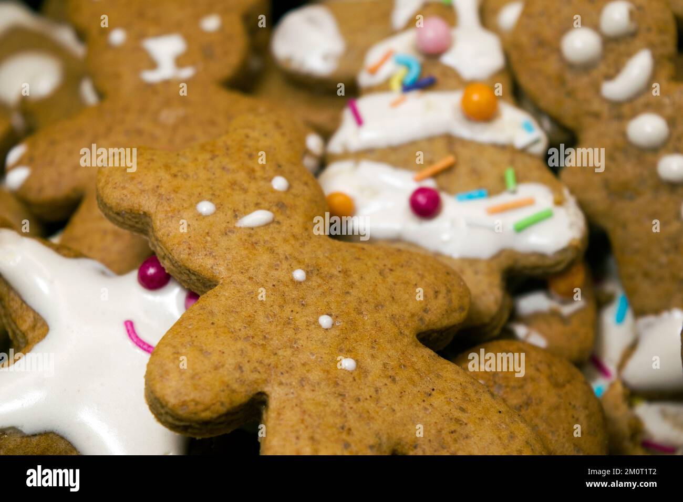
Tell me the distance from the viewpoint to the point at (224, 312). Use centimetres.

13.9

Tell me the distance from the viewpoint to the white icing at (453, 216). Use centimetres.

16.2

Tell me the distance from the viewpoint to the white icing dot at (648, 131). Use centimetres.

16.3

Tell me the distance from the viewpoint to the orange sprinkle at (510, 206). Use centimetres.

16.3

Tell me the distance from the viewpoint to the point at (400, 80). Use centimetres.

17.4

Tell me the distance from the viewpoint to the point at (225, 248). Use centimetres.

14.3

